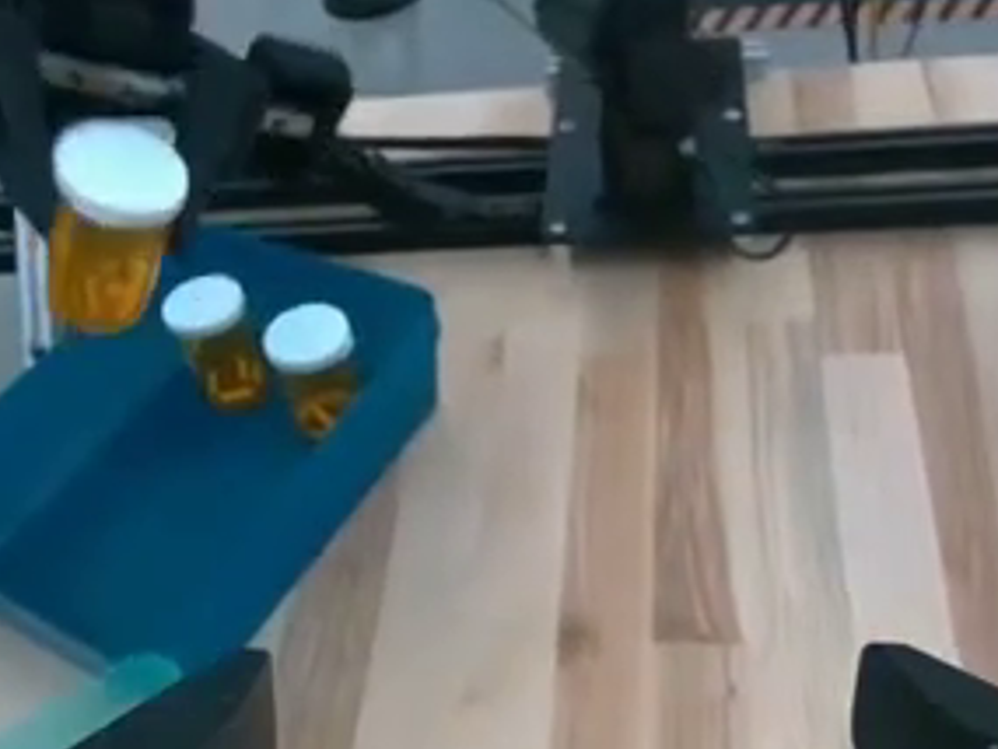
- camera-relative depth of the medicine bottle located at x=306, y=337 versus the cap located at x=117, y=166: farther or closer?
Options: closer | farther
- farther
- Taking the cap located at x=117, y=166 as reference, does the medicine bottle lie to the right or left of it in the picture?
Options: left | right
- right
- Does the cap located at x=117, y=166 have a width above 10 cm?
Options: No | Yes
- No
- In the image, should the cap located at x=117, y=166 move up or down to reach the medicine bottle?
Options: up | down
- down
